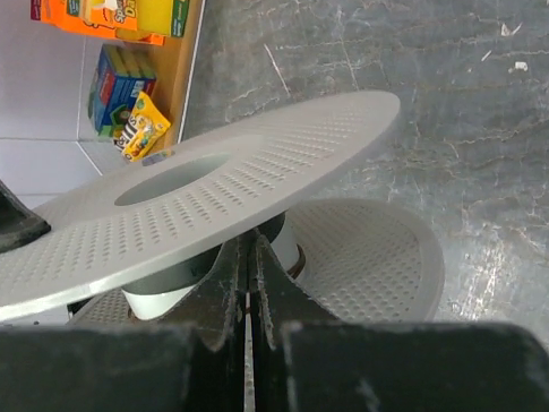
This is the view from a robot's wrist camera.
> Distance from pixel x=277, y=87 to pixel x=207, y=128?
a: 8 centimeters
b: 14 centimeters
b: 14 centimeters
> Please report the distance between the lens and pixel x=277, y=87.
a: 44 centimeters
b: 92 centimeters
a: 44 centimeters
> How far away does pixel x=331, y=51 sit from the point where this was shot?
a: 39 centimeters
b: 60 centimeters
a: 39 centimeters
